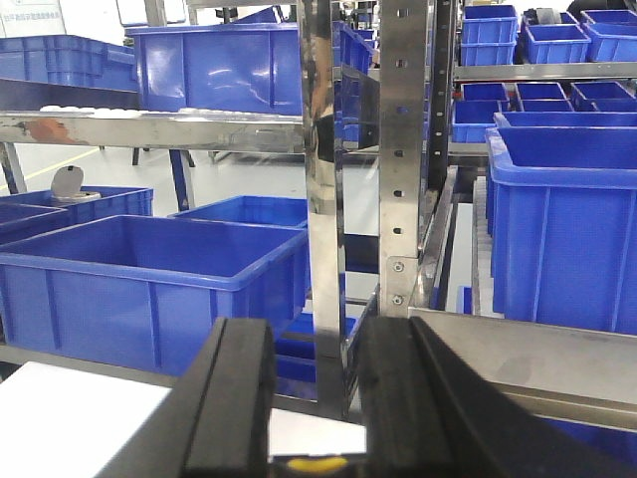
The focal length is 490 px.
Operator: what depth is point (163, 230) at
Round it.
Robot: about 108 cm
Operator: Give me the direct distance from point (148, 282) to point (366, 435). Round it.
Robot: about 68 cm
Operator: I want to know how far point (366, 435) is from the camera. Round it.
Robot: about 9 cm
